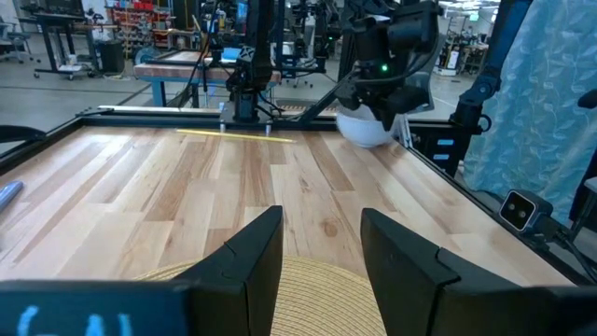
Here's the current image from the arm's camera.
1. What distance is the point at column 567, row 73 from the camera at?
approx. 1459 mm
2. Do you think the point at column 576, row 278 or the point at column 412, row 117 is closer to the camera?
the point at column 576, row 278
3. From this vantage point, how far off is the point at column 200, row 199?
approx. 451 mm
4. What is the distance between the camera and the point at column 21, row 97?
approx. 3140 mm
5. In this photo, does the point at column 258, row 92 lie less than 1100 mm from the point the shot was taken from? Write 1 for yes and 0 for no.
1
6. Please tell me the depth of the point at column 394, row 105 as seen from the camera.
approx. 513 mm
